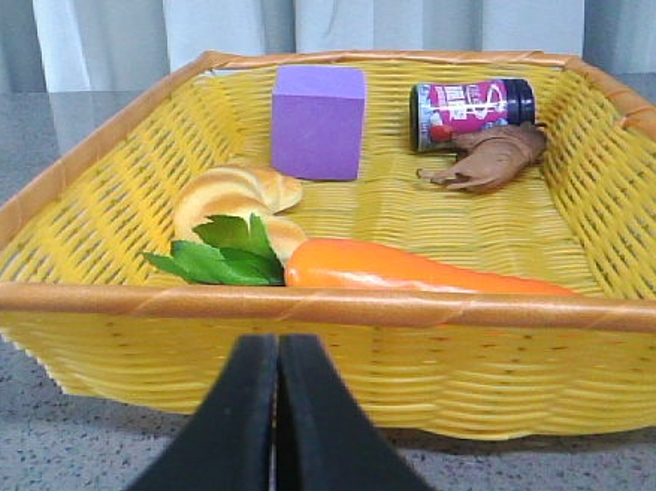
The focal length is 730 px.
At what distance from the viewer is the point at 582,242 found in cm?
38.9

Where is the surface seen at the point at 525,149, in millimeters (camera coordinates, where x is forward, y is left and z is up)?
(453, -118, 58)

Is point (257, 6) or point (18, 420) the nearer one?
point (18, 420)

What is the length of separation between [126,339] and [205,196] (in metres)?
0.148

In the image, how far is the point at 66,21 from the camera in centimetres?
70.2

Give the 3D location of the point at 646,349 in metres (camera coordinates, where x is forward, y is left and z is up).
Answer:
(0.225, -0.092, -0.030)

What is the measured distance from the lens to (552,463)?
0.269m

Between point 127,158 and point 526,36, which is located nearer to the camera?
point 127,158

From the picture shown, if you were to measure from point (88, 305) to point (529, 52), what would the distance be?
0.437 m

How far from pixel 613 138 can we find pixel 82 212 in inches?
11.22

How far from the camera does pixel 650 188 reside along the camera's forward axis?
1.165 feet

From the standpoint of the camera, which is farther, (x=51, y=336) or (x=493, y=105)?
(x=493, y=105)

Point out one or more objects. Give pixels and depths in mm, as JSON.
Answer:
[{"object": "croissant", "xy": [236, 199], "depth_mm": 364}, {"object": "yellow basket", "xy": [431, 373], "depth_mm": 238}, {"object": "carrot", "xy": [416, 267], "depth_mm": 303}, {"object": "small dark can", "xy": [472, 108], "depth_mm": 500}, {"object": "purple block", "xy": [319, 123], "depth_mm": 462}]

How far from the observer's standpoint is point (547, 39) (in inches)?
28.26

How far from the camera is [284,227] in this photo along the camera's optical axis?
1.158ft

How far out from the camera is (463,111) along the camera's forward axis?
50.0 cm

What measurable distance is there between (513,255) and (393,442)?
143 mm

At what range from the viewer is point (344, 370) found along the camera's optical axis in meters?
0.238
